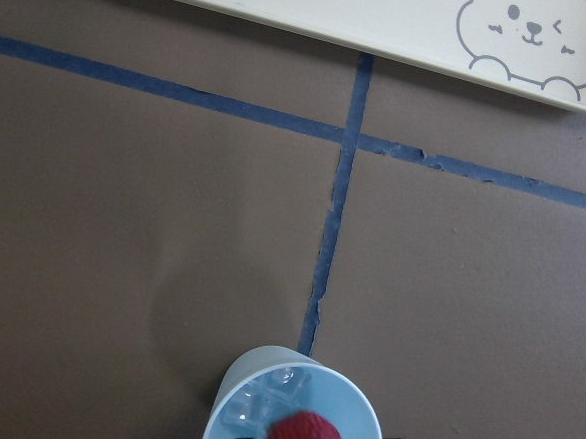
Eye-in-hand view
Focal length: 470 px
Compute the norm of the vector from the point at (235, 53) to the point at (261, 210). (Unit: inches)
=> ~3.8 in.
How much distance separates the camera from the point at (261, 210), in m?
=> ~0.278 m.
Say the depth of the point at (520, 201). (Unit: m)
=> ~0.311 m.
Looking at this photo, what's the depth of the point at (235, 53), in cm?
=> ~27.9 cm.
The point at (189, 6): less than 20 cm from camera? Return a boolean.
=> False
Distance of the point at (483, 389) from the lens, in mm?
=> ~300 mm.
